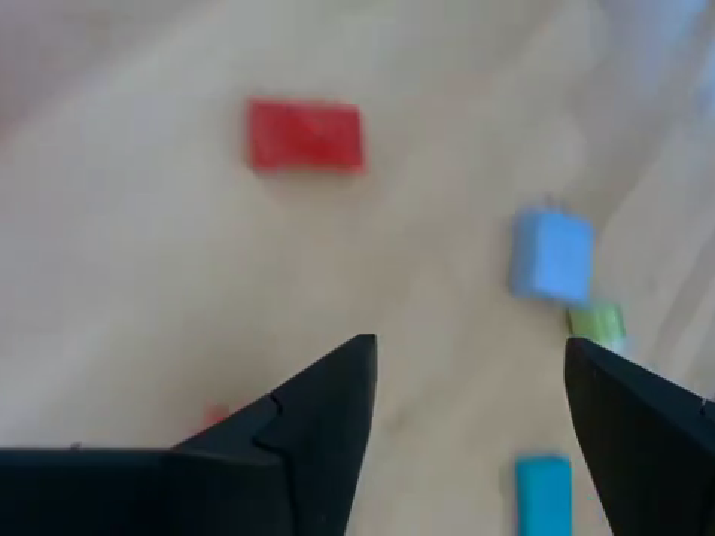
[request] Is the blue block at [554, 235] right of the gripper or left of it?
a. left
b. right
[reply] b
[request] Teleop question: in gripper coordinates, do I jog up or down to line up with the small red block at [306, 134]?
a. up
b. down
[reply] a
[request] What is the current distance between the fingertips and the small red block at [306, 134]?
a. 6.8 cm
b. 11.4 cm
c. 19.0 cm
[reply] c
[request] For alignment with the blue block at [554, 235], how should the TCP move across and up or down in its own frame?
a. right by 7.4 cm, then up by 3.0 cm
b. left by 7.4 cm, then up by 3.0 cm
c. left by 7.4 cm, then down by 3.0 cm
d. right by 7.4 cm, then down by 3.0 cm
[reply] d
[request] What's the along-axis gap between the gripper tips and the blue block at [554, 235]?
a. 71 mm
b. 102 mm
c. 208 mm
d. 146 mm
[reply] c
